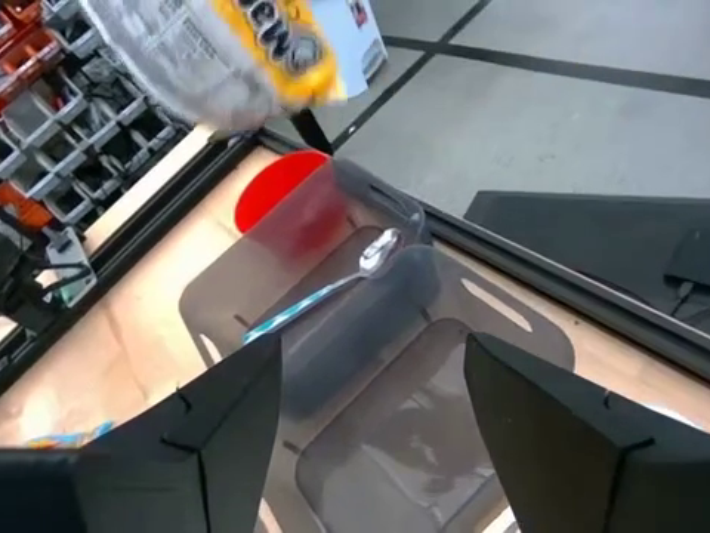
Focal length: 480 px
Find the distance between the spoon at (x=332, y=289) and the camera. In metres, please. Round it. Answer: The camera is 0.44 metres from the spoon at (x=332, y=289).
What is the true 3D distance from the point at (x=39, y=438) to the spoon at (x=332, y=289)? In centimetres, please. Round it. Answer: I get 37 centimetres.
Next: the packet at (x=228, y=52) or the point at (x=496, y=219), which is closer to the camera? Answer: That would be the packet at (x=228, y=52).
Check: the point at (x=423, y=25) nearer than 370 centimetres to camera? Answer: Yes
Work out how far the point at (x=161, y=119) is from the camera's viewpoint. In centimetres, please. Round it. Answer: The depth is 208 centimetres.
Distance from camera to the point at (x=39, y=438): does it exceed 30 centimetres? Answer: Yes
